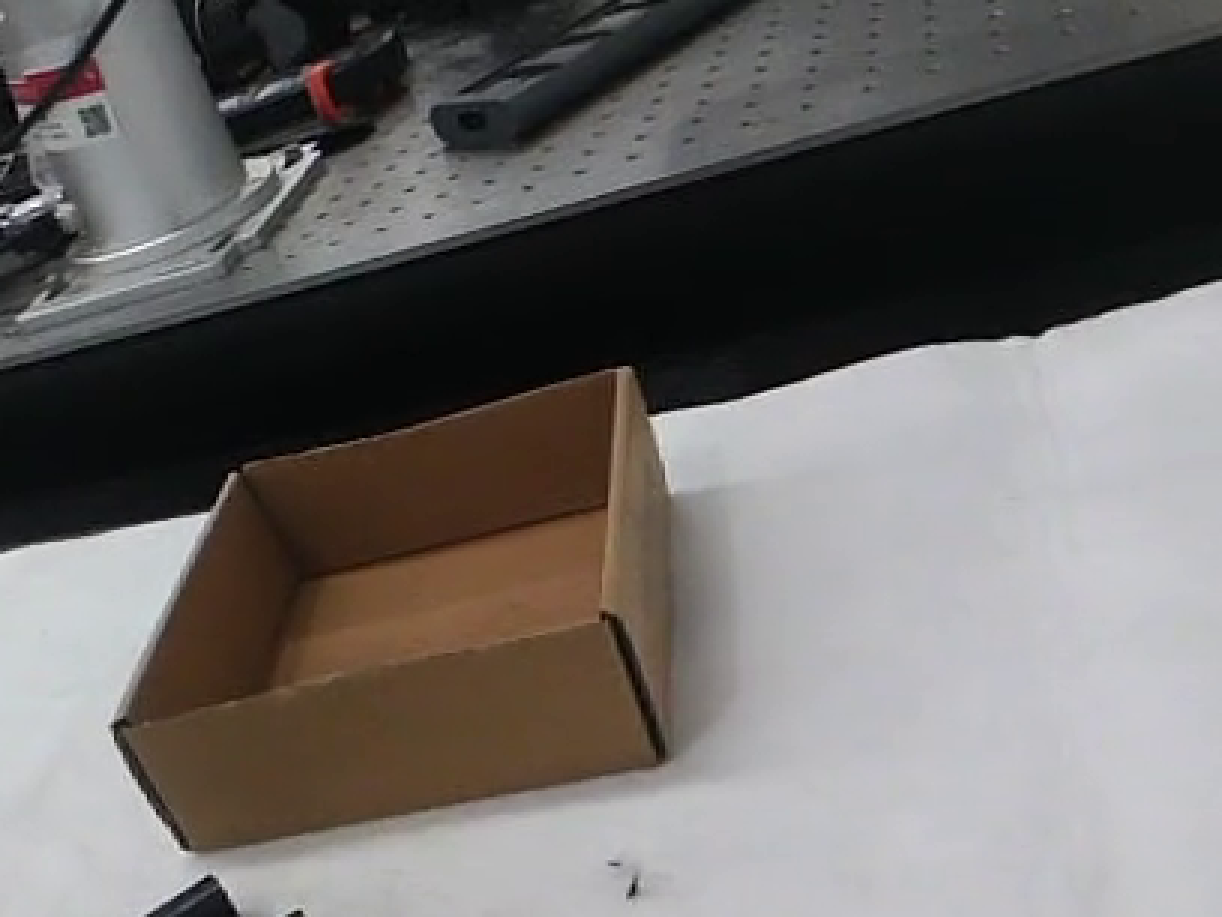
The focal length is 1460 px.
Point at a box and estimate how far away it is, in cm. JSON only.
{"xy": [417, 621], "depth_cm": 46.2}
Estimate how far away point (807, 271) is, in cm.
58.3
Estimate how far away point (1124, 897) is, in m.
0.29
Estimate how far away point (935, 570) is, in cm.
38.8
